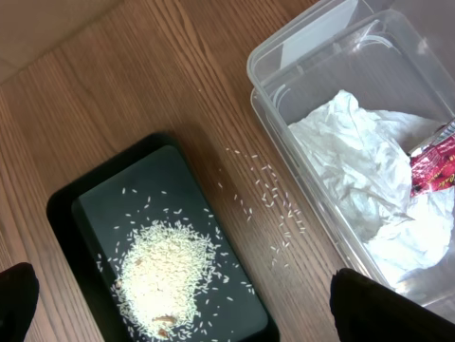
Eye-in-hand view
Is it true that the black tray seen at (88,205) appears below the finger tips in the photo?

No

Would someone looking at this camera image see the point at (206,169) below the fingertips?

No

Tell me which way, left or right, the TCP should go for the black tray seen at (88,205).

Left

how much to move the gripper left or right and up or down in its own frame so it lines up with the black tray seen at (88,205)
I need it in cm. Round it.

Left 13 centimeters, down 15 centimeters

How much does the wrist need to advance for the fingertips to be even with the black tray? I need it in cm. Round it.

28 centimeters

